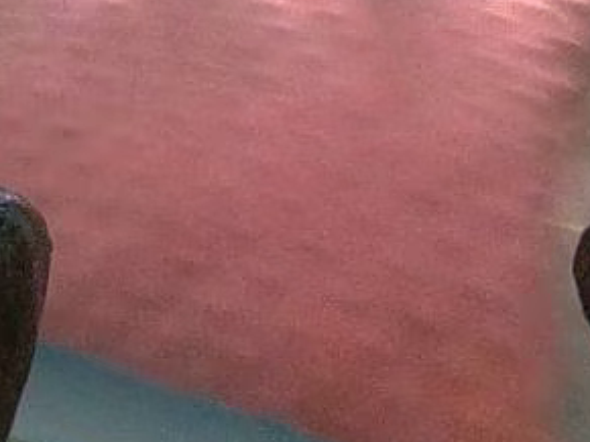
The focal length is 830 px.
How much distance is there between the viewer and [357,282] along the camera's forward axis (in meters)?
0.28

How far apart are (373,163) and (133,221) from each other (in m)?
0.09

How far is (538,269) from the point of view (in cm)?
29.2

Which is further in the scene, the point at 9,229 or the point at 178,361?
the point at 178,361

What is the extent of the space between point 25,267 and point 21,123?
255 mm

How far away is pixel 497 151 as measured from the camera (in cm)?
30.0

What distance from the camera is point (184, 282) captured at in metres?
0.29

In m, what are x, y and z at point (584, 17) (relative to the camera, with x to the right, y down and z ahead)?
(0.126, -0.088, 0.361)

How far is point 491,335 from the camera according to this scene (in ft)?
0.91

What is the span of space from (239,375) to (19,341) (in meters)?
0.19

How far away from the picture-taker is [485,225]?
0.29 metres

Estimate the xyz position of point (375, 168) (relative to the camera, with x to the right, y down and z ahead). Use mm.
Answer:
(28, -19, 296)

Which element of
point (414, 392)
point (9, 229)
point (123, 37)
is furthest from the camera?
point (123, 37)

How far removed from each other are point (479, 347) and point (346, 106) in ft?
0.33

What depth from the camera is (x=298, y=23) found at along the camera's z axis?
13.54 inches

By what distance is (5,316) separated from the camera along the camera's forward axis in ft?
0.28

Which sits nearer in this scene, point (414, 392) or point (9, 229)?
point (9, 229)

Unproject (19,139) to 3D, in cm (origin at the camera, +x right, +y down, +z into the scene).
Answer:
(-11.1, -3.2, 32.7)

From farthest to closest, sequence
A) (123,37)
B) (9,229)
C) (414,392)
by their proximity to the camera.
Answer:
(123,37) > (414,392) > (9,229)

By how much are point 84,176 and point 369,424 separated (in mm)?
139

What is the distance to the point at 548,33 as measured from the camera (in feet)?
1.12

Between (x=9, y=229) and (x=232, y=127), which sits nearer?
(x=9, y=229)

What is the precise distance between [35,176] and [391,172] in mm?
137
